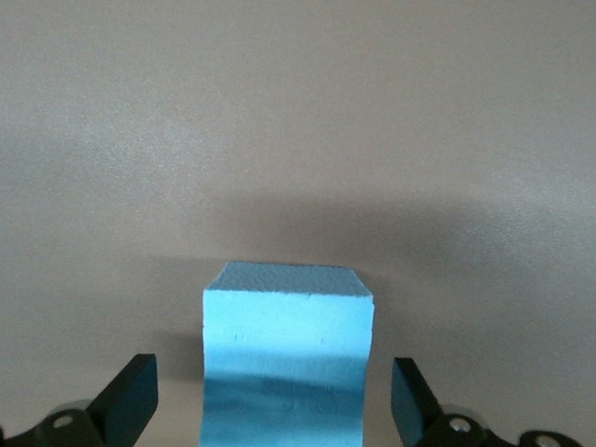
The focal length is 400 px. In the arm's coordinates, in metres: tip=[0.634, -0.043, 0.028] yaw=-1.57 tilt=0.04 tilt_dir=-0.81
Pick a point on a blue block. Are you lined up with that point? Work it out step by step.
Blue block: pixel (285, 375)
Going straight down, the gripper lands at: (275, 380)
Error right in the image ≈ 0.005 m
Error up in the image ≈ 0.016 m
Image right, in the arm's axes = (cos(yaw), sin(yaw)) = (cos(-1.57), sin(-1.57)) = (0.001, -1.000)
Image up, in the arm's axes = (-sin(yaw), cos(yaw)) = (1.000, 0.001)
Move = error right * image right + error up * image up = 0.005 * (0.001, -1.000) + 0.016 * (1.000, 0.001) = (0.016, -0.005) m
Target = tip + move = (0.634, -0.043) + (0.016, -0.005) = (0.650, -0.048) m
Distance to move = sqrt(0.016^2 + (-0.005)^2) = 0.017 m
Lined up (within 0.02 m)? 0.017 < 0.02, so yes
